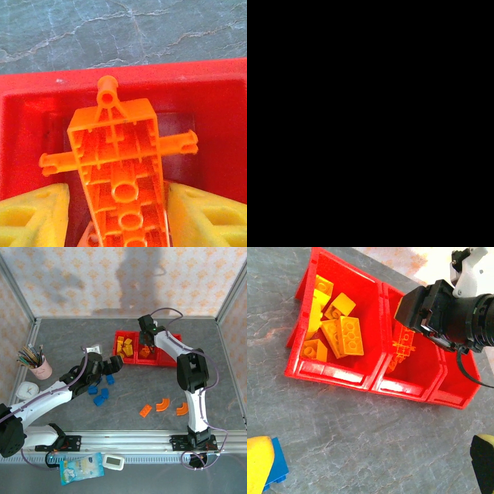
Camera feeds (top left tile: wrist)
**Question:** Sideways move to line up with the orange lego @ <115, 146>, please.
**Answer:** 0.1 cm to the left

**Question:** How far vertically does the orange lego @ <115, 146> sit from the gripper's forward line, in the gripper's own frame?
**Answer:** 2.4 cm up

